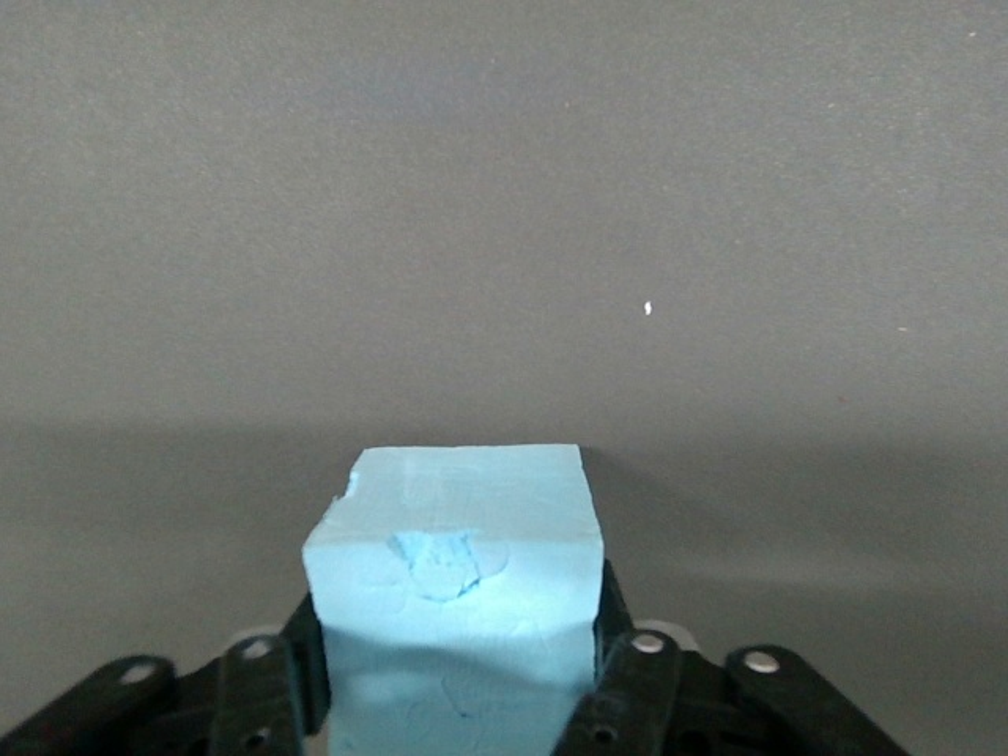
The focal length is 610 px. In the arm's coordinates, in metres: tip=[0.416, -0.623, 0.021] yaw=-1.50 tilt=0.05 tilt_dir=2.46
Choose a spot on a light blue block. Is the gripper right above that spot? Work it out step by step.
Light blue block: at (452, 566)
Where the gripper would land: (470, 615)
Error right in the image ≈ 0.001 m
Error up in the image ≈ 0.029 m
Image right, in the arm's axes = (cos(yaw), sin(yaw)) = (cos(-1.50), sin(-1.50)) = (0.071, -0.997)
Image up, in the arm's axes = (-sin(yaw), cos(yaw)) = (0.997, 0.071)
Move = error right × image right + error up × image up = 0.001 × (0.071, -0.997) + 0.029 × (0.997, 0.071) = (0.029, 0.001) m
Goal = tip + move = (0.416, -0.623) + (0.029, 0.001) = (0.445, -0.622) m
Distance to move = √(0.029² + 0.001²) = 0.029 m
Lined up (within 0.02 m)? 0.029 ≥ 0.02, so no
